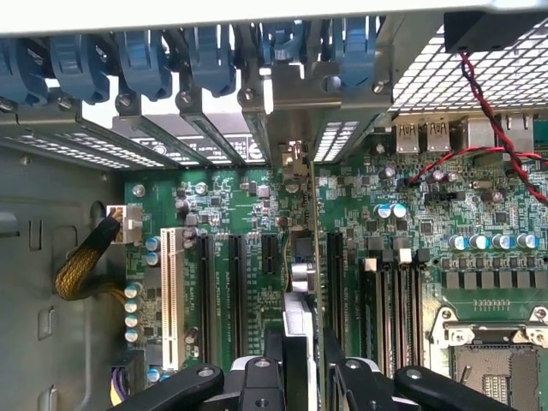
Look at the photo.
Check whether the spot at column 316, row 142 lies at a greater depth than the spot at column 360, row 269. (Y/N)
N
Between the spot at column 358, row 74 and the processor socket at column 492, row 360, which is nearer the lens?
the spot at column 358, row 74
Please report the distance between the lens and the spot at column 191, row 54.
9.5cm
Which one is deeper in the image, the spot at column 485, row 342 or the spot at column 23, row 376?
the spot at column 485, row 342
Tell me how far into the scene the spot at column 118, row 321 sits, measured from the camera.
22.1cm
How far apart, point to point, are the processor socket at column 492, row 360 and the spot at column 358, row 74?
20.2cm
